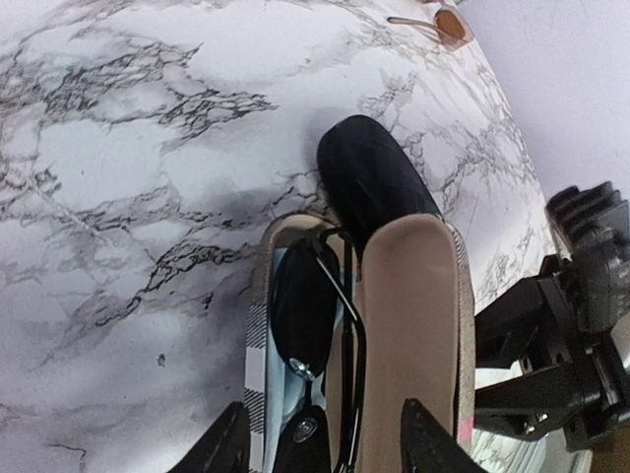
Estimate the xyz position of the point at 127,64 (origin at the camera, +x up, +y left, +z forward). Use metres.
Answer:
(0.087, 0.095, 0.128)

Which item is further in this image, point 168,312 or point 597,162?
point 597,162

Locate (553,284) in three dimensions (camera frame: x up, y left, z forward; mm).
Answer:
(-21, -119, 141)

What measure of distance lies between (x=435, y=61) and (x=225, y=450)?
1.371 feet

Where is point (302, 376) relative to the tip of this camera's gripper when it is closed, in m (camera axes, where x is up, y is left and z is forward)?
(-0.001, 0.008, 0.035)

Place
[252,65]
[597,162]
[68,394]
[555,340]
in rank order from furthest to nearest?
[597,162] > [252,65] > [555,340] > [68,394]

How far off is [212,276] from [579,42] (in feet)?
2.473

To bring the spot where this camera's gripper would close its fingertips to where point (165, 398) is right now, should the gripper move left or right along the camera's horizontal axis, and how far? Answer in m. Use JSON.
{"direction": "left", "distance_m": 0.063}

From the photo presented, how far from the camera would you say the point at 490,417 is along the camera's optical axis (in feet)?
0.456

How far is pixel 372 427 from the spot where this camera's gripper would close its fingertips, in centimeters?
4.3

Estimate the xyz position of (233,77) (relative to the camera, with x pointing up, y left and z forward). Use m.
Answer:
(0.092, 0.049, 0.165)

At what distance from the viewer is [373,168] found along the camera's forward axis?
0.559 ft

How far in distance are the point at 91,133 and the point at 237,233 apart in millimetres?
82

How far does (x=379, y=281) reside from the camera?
0.136m

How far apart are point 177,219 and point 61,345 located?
2.81 inches

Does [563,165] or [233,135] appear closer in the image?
[233,135]

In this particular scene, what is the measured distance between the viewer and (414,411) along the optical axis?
8.4 cm

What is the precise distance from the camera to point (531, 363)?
0.159 meters

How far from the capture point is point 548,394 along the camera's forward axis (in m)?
0.110

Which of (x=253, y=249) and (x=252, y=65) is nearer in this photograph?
(x=253, y=249)

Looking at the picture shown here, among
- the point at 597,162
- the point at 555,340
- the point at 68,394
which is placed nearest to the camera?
the point at 68,394

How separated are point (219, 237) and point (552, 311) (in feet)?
0.529

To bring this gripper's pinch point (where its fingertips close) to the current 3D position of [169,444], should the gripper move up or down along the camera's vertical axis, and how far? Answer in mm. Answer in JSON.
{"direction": "down", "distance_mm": 28}

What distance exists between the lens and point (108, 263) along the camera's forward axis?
11.2cm

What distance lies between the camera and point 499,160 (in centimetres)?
39.6

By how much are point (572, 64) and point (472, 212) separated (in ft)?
1.659

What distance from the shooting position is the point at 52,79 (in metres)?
0.104
